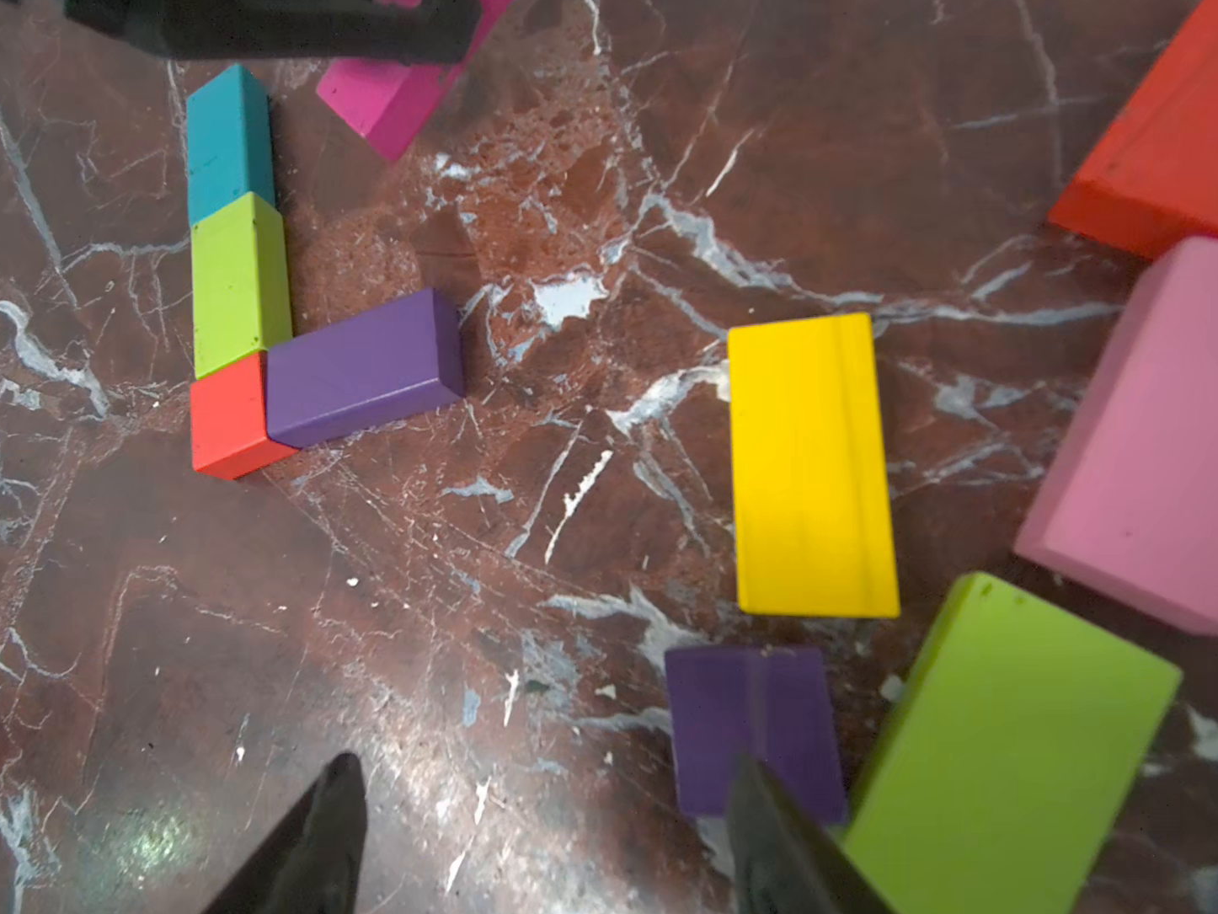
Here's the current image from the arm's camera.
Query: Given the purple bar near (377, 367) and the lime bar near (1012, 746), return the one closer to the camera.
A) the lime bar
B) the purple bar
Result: A)
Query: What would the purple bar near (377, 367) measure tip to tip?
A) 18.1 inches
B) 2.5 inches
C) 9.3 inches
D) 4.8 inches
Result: B)
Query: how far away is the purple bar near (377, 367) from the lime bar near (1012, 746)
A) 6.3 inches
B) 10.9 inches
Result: A)
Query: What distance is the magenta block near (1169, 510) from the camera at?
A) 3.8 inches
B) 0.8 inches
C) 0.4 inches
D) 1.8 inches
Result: A)
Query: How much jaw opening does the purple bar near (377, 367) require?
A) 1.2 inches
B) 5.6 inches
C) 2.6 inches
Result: A)
